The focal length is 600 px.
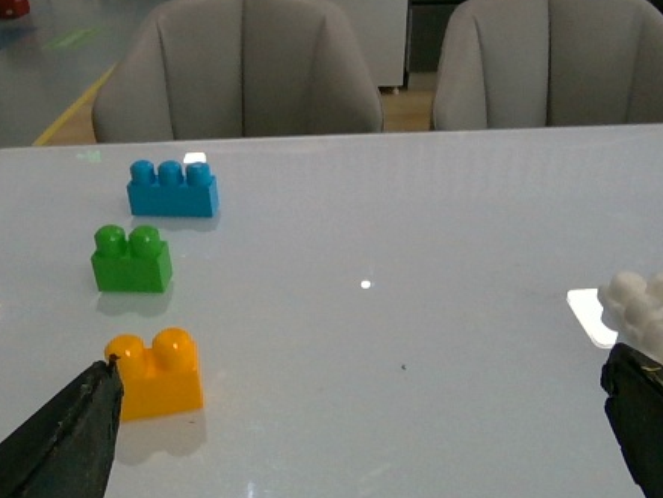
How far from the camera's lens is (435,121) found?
38.08 inches

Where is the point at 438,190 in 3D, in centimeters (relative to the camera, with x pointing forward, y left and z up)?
(73.9, -13.0, 7.2)

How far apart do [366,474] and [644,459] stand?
31.3cm

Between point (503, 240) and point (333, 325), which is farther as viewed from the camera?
point (503, 240)

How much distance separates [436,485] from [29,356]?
1.086ft

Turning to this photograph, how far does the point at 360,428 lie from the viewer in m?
0.416

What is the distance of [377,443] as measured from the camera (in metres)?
0.406

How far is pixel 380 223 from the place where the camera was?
666 mm

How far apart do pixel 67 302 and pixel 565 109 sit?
35.40 inches

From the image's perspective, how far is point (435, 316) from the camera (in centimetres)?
52.1

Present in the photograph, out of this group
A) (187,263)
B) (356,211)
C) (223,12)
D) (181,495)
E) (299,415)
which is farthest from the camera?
(223,12)

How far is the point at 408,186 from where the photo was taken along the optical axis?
748 millimetres

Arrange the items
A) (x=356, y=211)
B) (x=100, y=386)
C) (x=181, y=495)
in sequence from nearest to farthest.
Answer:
(x=100, y=386) < (x=181, y=495) < (x=356, y=211)

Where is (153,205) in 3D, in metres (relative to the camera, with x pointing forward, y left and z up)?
(0.663, 0.202, 0.049)

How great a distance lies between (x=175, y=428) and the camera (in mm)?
412

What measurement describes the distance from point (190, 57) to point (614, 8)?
0.743 metres

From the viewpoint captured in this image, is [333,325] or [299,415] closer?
[299,415]

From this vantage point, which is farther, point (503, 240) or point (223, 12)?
point (223, 12)

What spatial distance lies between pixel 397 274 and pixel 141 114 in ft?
2.040

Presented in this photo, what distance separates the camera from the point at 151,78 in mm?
1006

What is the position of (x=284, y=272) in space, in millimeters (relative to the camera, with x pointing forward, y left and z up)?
(578, 46, -23)

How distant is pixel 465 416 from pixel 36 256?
0.454 meters

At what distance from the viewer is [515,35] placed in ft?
3.399
